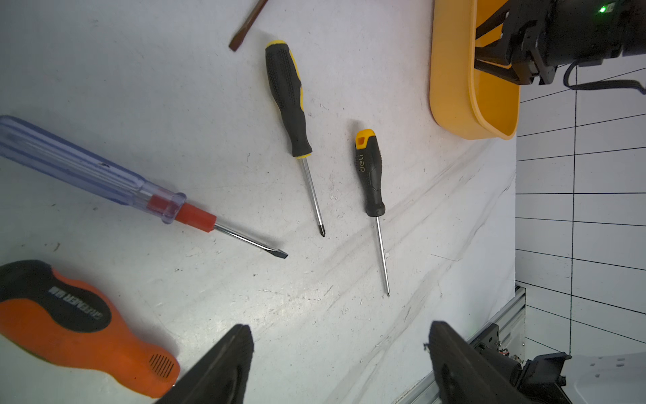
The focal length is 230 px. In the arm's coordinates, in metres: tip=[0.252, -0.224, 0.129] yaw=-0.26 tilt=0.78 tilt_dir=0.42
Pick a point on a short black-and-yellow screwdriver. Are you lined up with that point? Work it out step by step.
Short black-and-yellow screwdriver: pixel (283, 76)
Where the gripper would land, going straight down: (247, 267)
Error right in the picture ≈ 0.019 m
Error up in the picture ≈ 0.139 m
Picture right, in the arm's axes = (cos(yaw), sin(yaw)) = (cos(-0.26), sin(-0.26)) = (0.966, -0.257)
Picture up, in the arm's axes = (-sin(yaw), cos(yaw)) = (0.257, 0.966)
Move = error right * picture right + error up * picture up = 0.019 * (0.966, -0.257) + 0.139 * (0.257, 0.966) = (0.054, 0.129) m
Target = tip + move = (0.252, -0.224) + (0.054, 0.129) = (0.306, -0.095) m
Distance to move = sqrt(0.054^2 + 0.129^2) = 0.140 m
Lined up (within 0.02 m)? 0.140 >= 0.02, so no
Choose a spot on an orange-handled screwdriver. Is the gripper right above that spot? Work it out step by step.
Orange-handled screwdriver: pixel (91, 334)
Where the gripper would land, going straight down: (247, 267)
Error right in the picture ≈ -0.085 m
Error up in the picture ≈ -0.012 m
Picture right, in the arm's axes = (cos(yaw), sin(yaw)) = (cos(-0.26), sin(-0.26)) = (0.966, -0.257)
Picture up, in the arm's axes = (-sin(yaw), cos(yaw)) = (0.257, 0.966)
Move = error right * picture right + error up * picture up = -0.085 * (0.966, -0.257) + (-0.012) * (0.257, 0.966) = (-0.085, 0.010) m
Target = tip + move = (0.252, -0.224) + (-0.085, 0.010) = (0.167, -0.214) m
Distance to move = sqrt((-0.085)^2 + 0.010^2) = 0.086 m
Lined up (within 0.02 m)? 0.086 >= 0.02, so no
